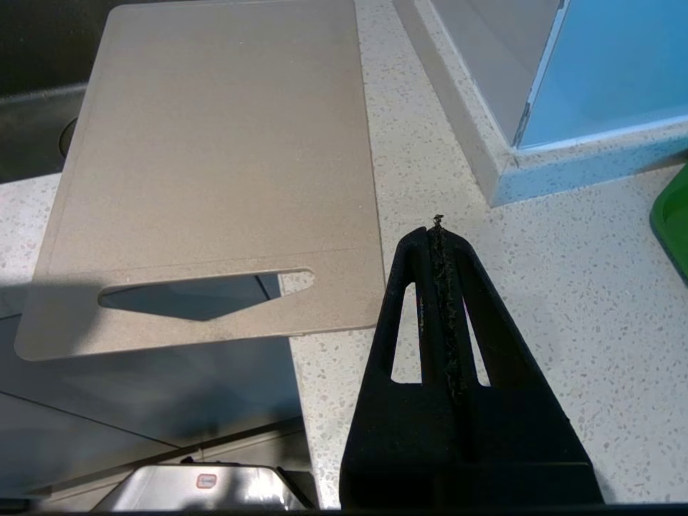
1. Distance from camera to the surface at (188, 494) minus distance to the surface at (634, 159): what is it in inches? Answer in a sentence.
Behind the surface at (634, 159), at a greater camera distance, sits the surface at (188, 494), by 19.7 inches.
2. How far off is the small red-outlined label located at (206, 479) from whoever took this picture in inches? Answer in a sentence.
From the viewpoint of this photo, the small red-outlined label located at (206, 479) is 33.7 inches away.
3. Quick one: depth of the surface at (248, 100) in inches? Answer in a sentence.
Relative to the camera, the surface at (248, 100) sits at a depth of 17.0 inches.
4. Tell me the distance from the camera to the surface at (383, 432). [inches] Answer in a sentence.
Relative to the camera, the surface at (383, 432) sits at a depth of 3.0 inches.
